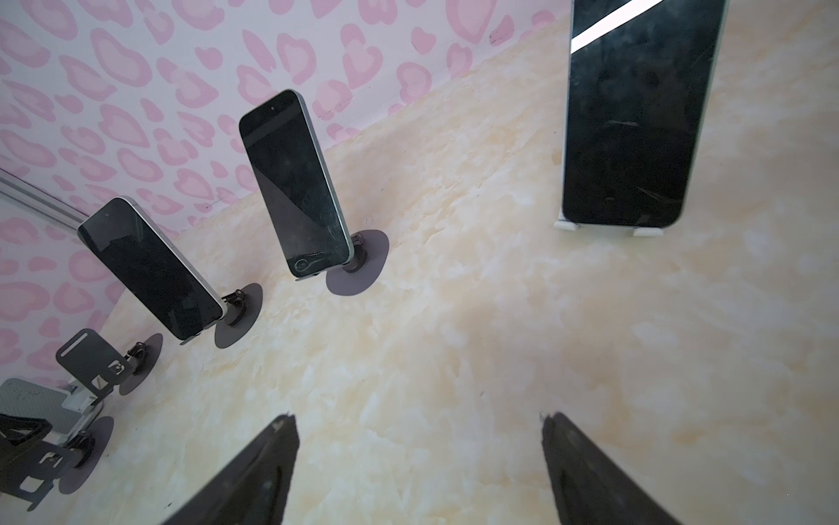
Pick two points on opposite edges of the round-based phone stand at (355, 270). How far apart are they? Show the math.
True span: about 8.3 cm
Edges: (338, 295), (382, 232)
Span in the image = sqrt((382 - 338)^2 + (295 - 232)^2) = 77 px
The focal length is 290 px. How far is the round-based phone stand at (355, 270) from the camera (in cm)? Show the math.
Distance from the camera = focal length * true span / span in the image = 290 * 8.3 / 77 = 31.3 cm
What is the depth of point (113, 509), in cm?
31.6
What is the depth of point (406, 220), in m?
0.335
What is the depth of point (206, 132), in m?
0.535
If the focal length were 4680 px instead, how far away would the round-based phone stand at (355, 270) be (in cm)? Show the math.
Distance from the camera = focal length * true span / span in the image = 4680 * 8.3 / 77 = 504.5 cm
